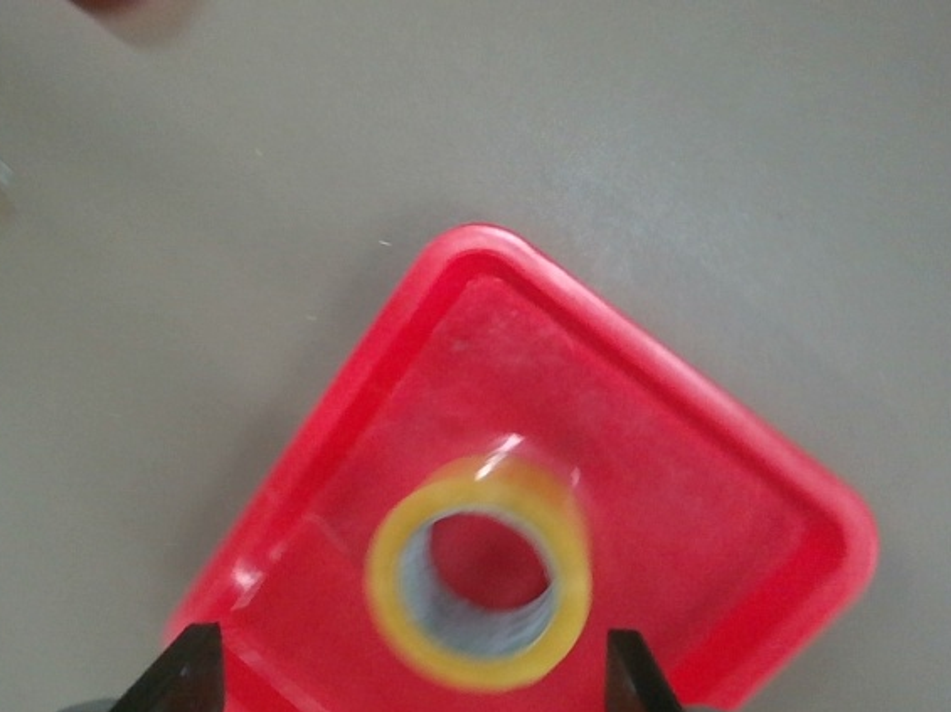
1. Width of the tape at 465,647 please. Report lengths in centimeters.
11.3
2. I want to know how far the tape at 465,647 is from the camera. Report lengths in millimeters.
337
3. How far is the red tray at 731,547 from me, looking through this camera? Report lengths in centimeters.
34.0
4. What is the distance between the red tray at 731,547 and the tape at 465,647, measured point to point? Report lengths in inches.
5.8
